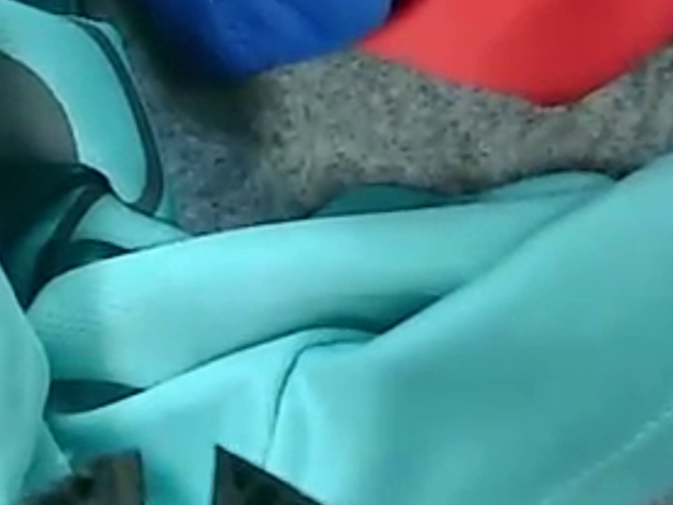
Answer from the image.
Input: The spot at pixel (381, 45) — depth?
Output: ~17.5 cm
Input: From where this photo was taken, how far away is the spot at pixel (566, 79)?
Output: ~18.3 cm
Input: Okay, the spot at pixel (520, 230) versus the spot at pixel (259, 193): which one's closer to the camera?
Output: the spot at pixel (520, 230)
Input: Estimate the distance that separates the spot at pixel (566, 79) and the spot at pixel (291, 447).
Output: ~7.3 cm
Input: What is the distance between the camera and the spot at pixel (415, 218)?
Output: ~17.4 cm
